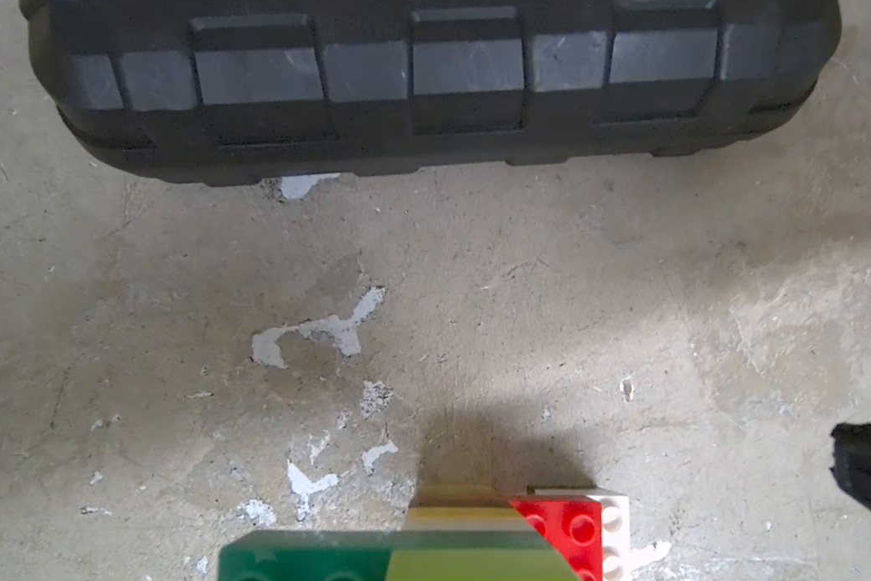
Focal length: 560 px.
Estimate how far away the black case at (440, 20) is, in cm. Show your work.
True size: about 26.1 cm
Endpoints: (27, 20), (838, 20)
Size in pixels = 838 - 27 = 811 px
Distance from the camera = focal length * true size / size in pixels = 560 * 26.1 / 811 = 18.0 cm
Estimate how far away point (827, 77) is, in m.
0.28
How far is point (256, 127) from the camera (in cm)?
18.8
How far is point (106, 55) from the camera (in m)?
0.17
